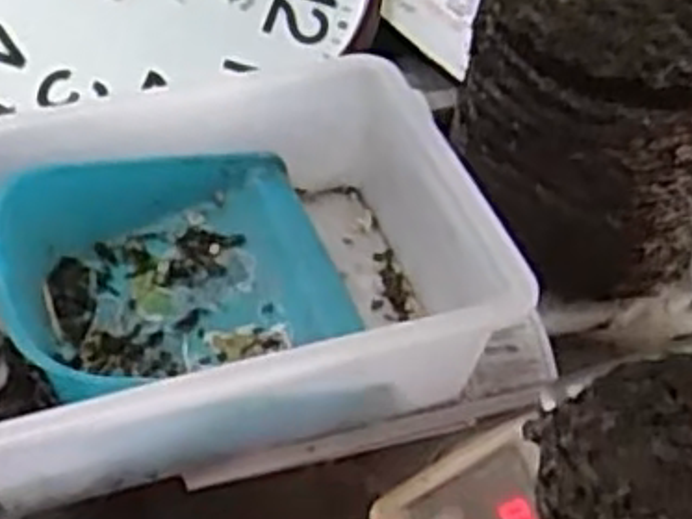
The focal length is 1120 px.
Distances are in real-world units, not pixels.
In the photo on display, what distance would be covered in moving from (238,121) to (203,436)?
266mm

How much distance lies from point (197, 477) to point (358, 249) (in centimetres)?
21.6

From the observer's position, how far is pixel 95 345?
0.75m

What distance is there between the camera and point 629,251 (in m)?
0.78

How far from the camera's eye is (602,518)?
1.832 feet

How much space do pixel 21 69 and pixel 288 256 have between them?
273 millimetres

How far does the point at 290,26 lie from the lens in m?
0.96

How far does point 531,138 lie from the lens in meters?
0.72

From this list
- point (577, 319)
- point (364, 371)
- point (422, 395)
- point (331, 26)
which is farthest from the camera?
point (331, 26)

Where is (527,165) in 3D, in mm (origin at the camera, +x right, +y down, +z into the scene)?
(120, -62, 736)

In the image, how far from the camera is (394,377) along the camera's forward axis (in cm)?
69.3

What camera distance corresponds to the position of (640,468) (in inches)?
22.76

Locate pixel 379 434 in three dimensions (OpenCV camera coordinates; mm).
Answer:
(22, 117, 753)

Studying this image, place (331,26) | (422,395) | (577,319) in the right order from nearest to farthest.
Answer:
(422,395) < (577,319) < (331,26)

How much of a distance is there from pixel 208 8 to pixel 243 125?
0.17 meters

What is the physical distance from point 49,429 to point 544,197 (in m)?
0.36

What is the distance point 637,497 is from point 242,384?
218 mm

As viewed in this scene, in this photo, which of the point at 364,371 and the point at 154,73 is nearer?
the point at 364,371

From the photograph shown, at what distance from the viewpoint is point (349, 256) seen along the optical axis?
83.1 centimetres

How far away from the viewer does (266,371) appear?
2.042 feet

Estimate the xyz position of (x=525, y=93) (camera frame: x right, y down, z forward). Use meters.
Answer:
(0.114, -0.106, 0.707)

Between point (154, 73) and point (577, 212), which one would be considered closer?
point (577, 212)
